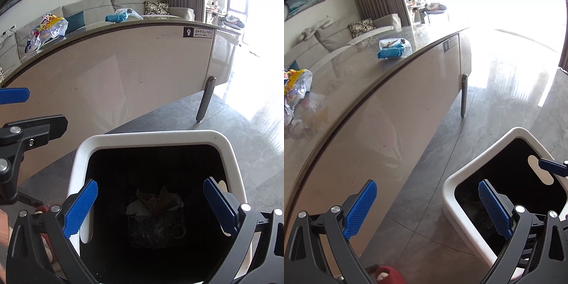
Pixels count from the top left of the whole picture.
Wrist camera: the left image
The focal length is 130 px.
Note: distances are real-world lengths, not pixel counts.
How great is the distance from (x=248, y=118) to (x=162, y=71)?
58.4cm

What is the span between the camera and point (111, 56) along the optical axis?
0.640 feet

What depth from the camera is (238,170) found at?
0.407ft

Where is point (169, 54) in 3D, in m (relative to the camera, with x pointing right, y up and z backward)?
(0.057, 0.194, -0.245)

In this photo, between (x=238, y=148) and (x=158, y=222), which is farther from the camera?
(x=238, y=148)

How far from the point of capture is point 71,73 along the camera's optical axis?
0.588ft

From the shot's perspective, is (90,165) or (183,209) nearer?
(90,165)

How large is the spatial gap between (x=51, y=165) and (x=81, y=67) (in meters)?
0.463

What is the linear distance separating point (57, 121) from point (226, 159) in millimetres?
175

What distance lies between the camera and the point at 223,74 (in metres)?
0.390

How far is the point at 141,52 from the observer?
0.704 feet

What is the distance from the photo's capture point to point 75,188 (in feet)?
0.442

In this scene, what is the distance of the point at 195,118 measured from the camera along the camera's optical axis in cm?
55.8

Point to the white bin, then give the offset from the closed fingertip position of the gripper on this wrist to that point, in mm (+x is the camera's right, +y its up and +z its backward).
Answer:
[151,136], offset (2, 44, -36)

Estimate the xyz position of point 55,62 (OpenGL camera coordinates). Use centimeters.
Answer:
(-13.6, 12.2, -14.9)

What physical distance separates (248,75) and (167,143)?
142.4cm

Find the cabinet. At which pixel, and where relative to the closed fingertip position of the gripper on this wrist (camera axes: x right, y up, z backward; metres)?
[118,72], offset (-0.055, 0.169, -0.098)

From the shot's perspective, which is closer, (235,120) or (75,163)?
(75,163)

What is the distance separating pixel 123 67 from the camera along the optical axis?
0.225m
